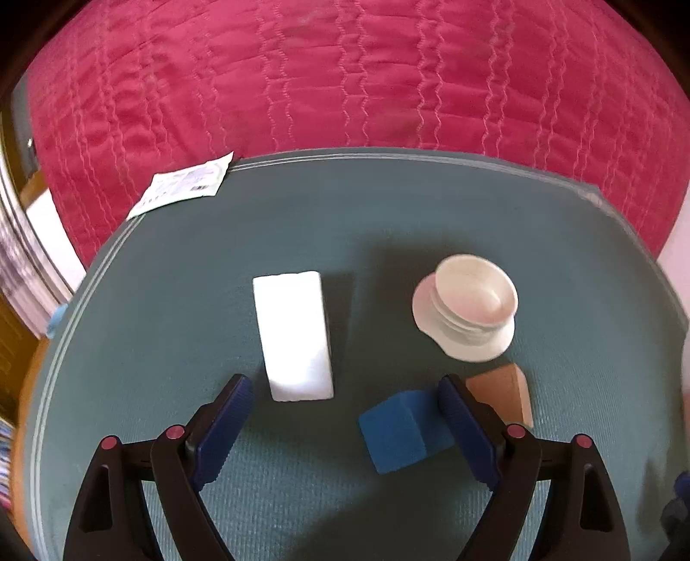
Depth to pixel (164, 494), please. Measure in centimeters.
Roughly 4.0 cm.

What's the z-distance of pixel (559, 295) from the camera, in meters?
The depth is 0.154 m.

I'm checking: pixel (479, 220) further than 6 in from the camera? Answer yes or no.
yes

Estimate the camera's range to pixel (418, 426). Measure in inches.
Somewhere near 3.6 in.

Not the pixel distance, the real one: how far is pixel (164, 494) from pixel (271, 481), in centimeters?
Around 6.7 cm, point to point.

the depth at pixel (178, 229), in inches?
The depth is 8.7 in.

